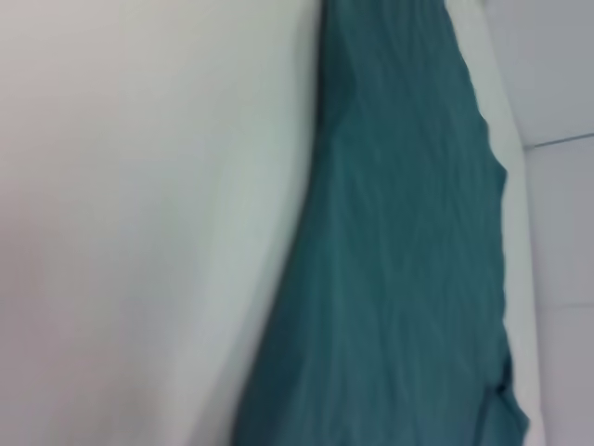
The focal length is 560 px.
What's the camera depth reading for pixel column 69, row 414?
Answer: I'd estimate 6.1 inches.
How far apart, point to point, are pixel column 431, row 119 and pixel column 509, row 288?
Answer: Around 14.6 inches, point to point.
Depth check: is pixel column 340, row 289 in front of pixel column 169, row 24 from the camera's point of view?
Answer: No
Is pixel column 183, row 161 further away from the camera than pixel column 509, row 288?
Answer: No
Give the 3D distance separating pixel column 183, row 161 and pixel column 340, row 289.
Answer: Around 4.9 inches.
